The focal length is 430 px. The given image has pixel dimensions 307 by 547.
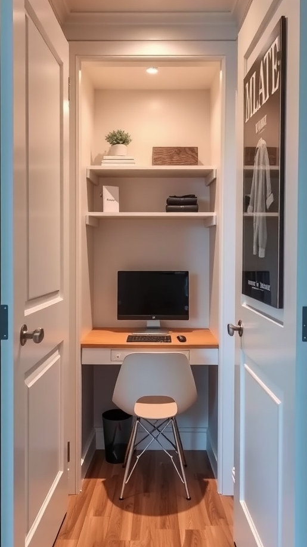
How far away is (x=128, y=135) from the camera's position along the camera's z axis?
285cm

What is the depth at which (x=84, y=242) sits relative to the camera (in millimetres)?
2620

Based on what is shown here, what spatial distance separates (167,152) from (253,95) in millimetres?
1196

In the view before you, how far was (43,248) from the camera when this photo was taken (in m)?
1.71

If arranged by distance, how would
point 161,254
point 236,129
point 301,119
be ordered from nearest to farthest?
point 301,119, point 236,129, point 161,254

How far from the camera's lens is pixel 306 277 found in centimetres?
116

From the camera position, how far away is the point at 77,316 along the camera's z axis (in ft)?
8.14

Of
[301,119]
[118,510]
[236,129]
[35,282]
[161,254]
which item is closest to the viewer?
[301,119]

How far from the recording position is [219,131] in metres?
2.53

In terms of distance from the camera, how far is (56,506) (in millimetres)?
1965

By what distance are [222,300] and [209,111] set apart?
1.43 m

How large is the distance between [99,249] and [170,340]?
0.85 meters

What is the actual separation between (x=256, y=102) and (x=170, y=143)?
1542 millimetres

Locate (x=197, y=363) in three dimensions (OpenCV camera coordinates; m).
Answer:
(0.25, 0.52, 2.55)

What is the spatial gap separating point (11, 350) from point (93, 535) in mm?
1295

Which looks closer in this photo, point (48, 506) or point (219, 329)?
point (48, 506)

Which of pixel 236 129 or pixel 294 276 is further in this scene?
pixel 236 129

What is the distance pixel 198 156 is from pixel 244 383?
5.90ft

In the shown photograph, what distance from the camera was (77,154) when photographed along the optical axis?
2440 mm

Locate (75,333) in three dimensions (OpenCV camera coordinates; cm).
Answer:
(-45, 34, 248)

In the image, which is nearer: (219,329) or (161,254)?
(219,329)

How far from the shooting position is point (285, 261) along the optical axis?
127cm

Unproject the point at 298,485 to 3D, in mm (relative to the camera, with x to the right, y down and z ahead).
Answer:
(389, 567, 1180)
